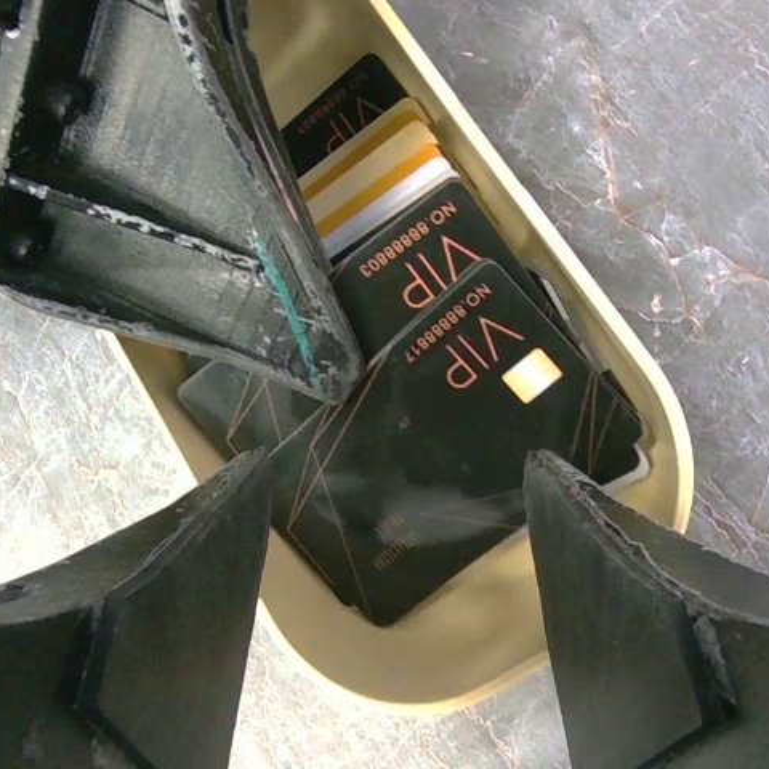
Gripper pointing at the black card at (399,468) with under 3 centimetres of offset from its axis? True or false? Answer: True.
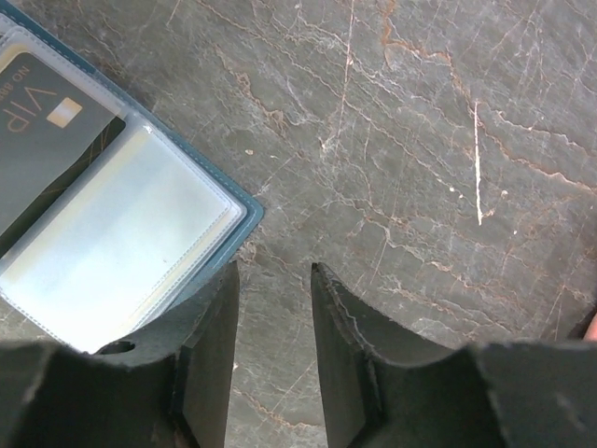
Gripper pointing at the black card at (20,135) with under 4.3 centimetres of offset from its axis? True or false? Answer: False.
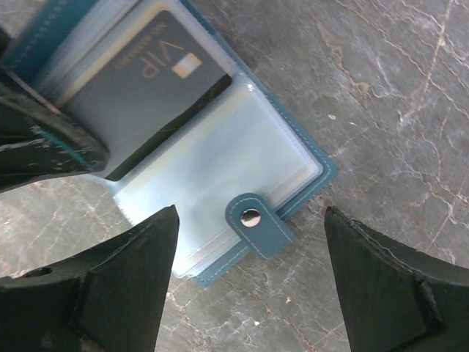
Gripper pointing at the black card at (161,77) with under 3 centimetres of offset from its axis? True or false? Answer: False.
